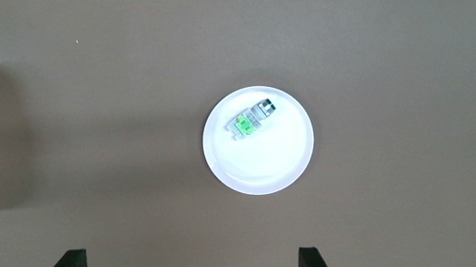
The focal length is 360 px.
Input: please estimate depth for the white plate at (258, 164)
Report lengths in mm. A rough figure will do.
Output: About 616 mm from the camera.
Input: need width of the white plate at (258, 164)
Report lengths in mm. A rough figure will do.
Output: Something like 182 mm.
